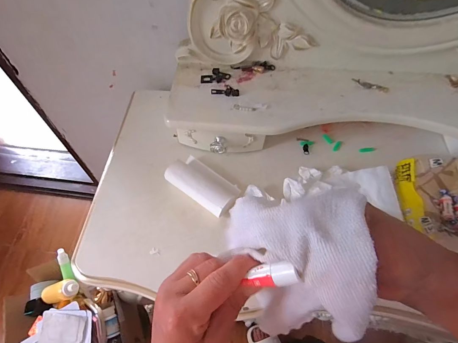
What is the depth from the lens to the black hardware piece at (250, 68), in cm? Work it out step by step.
Opposite edges: (230, 67), (275, 67)
Physical size parallel to the image plane ≈ 8.5 cm
Size in the image = 275 − 230 = 45 px
Focal length ≈ 260 px
Distance from the camera = focal length × physical size ÷ size in the image = 260 × 8.5 ÷ 45 = 49.1 cm
